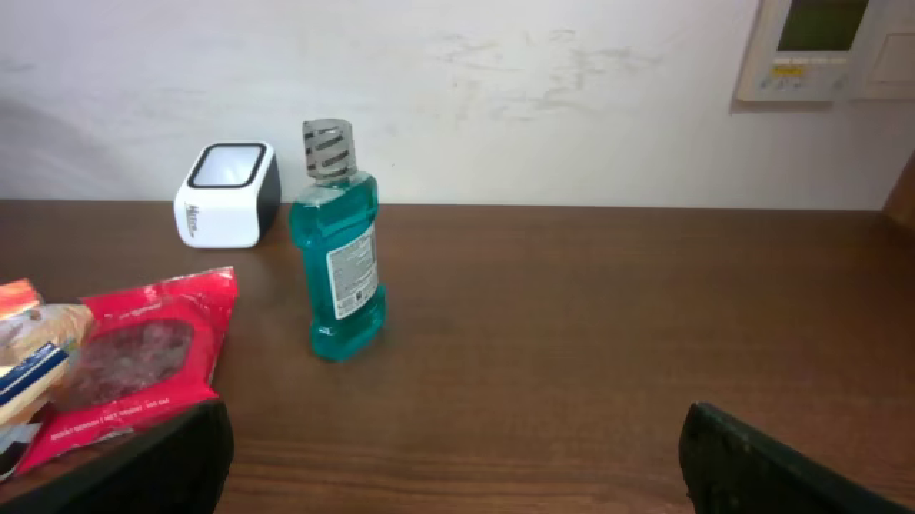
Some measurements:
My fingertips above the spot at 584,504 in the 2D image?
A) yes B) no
A
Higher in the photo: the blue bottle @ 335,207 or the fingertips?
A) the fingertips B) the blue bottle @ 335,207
B
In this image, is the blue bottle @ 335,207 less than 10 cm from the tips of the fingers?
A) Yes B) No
B
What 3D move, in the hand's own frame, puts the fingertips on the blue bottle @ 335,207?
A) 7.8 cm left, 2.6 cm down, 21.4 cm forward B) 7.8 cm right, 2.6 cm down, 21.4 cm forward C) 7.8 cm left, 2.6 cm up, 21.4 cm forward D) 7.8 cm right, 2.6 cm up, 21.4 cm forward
A
